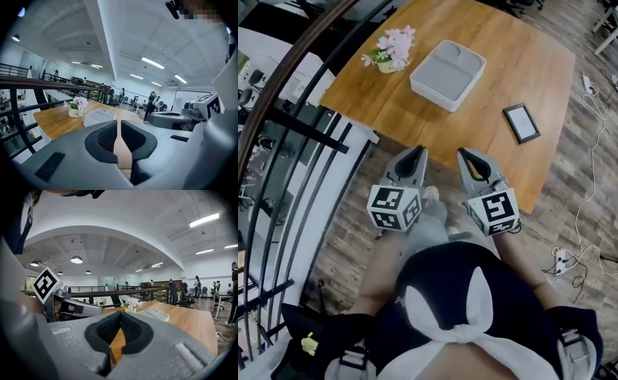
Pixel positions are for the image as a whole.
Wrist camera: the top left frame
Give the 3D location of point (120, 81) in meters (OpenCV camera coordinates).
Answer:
(0.115, -1.191, 5.454)

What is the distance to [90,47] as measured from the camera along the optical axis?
9.092 ft

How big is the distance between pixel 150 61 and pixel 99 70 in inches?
190.13

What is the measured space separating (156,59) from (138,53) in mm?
1136

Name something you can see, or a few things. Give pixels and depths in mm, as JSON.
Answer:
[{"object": "box", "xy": [98, 116], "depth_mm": 410}]

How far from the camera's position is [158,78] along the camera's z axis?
459.7 centimetres

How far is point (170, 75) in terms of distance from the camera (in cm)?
340.7

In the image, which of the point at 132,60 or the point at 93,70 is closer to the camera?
the point at 132,60

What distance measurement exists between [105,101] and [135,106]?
7.116 ft

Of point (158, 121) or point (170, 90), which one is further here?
point (170, 90)

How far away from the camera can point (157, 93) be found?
520.2 cm

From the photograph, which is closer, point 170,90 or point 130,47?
point 130,47

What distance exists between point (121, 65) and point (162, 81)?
4265 millimetres

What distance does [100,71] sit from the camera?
5.432 m

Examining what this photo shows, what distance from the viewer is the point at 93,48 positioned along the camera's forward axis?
291.0cm

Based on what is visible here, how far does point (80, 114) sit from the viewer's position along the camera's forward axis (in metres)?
0.413

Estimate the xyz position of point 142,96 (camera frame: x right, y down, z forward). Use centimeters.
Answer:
(224.6, 24.0, 522.6)

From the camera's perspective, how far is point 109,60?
2028 millimetres
